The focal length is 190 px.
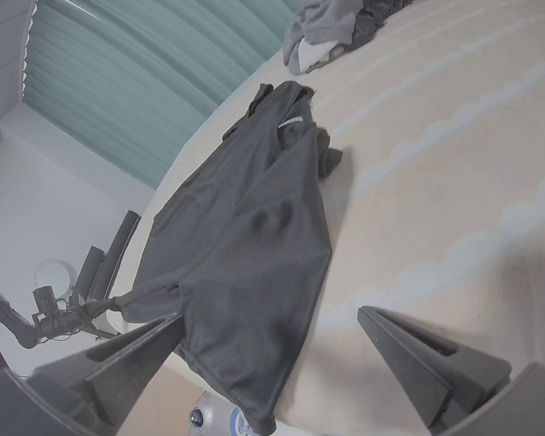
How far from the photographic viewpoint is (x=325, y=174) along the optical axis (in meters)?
0.15

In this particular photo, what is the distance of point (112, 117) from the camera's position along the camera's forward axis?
4.954 feet

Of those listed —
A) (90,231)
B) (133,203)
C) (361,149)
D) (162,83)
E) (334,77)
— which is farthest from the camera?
(133,203)

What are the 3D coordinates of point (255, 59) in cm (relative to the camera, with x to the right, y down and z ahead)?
(-12.2, -121.1, 119.7)

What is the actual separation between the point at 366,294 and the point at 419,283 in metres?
0.03

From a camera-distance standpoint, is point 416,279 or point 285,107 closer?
point 416,279

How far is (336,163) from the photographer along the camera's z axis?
15.1 cm

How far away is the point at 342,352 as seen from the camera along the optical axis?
0.265ft

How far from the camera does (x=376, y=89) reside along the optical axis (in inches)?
6.35

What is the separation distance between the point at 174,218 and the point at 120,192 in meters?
2.44

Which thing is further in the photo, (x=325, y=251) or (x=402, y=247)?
(x=325, y=251)

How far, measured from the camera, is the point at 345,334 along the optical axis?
84 mm

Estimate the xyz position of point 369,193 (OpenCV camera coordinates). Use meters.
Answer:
(0.064, -0.016, 0.117)

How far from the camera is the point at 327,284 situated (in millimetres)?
105

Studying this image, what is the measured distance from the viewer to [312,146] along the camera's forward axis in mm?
134

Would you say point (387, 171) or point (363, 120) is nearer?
point (387, 171)

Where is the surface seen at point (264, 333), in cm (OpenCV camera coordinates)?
(-0.5, 7.1, 10.5)

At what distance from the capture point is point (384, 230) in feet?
0.32

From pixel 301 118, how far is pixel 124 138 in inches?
96.66

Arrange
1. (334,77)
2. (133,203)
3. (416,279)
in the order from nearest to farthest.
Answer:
(416,279), (334,77), (133,203)

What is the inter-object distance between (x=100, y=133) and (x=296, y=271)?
276.5 cm

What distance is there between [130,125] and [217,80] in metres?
1.12

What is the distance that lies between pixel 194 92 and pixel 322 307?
6.141 ft
